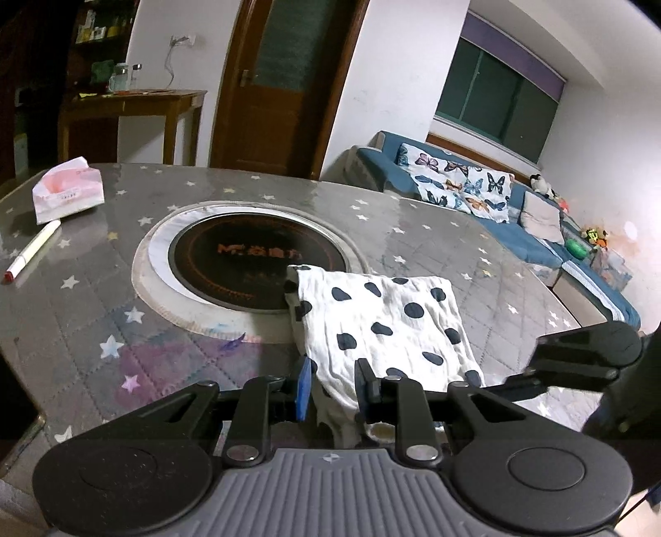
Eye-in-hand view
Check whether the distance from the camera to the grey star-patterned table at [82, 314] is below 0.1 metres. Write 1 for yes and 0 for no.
0

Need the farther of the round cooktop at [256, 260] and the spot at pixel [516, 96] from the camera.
spot at pixel [516, 96]

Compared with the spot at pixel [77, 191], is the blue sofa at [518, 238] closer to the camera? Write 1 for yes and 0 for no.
0

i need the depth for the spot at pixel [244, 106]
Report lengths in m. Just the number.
2.001

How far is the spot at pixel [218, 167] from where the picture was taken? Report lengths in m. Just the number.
2.110

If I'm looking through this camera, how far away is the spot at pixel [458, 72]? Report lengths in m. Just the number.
2.391

